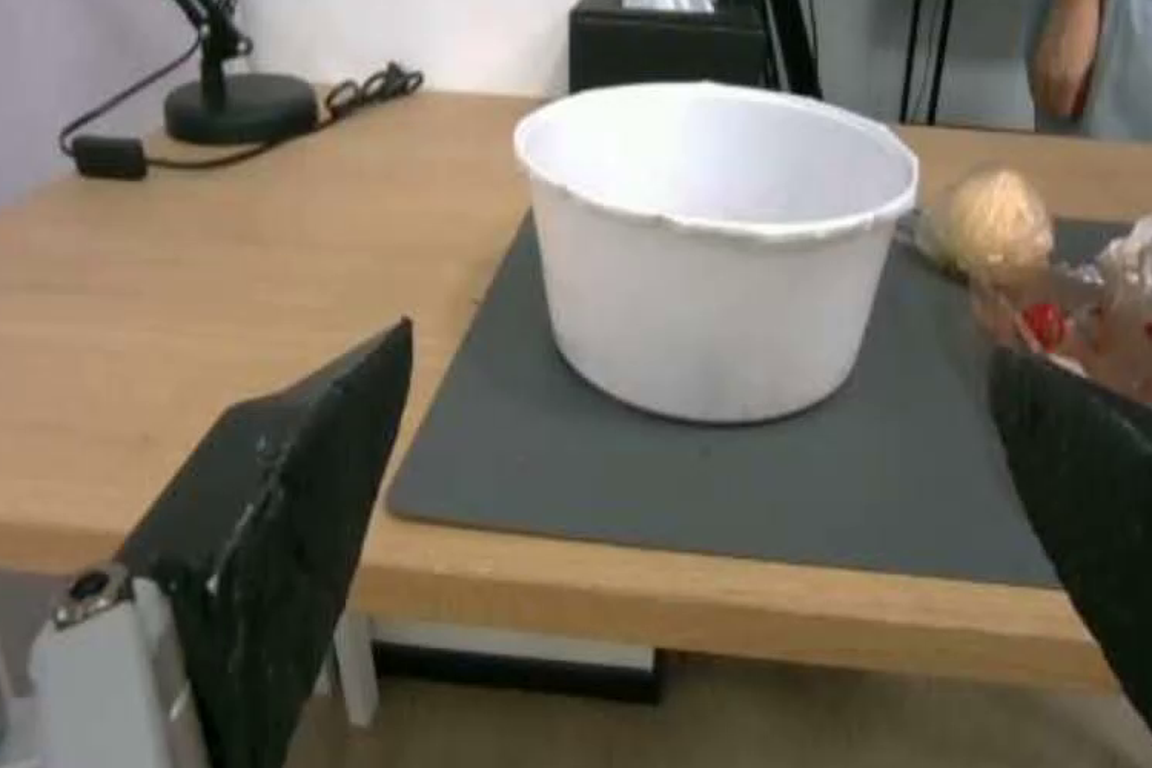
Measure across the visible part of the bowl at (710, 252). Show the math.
Real span ≈ 18.2 cm
Opposite edges: (538, 252), (888, 252)
Span in the image = 888 - 538 = 350 px
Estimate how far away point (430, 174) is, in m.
0.688
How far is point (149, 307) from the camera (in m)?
0.483
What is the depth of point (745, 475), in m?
0.367
